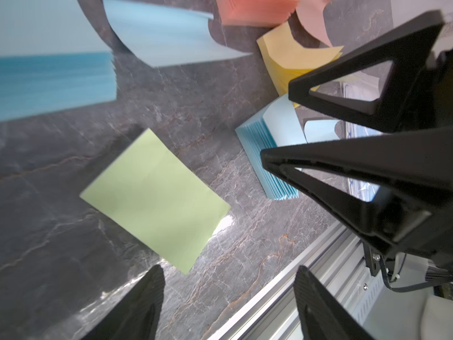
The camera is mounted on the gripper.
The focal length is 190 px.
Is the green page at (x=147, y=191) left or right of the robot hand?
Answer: Left.
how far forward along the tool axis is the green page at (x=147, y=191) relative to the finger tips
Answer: 4.0 cm.
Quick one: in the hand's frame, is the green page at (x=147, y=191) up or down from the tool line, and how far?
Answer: Up: 2.0 cm.
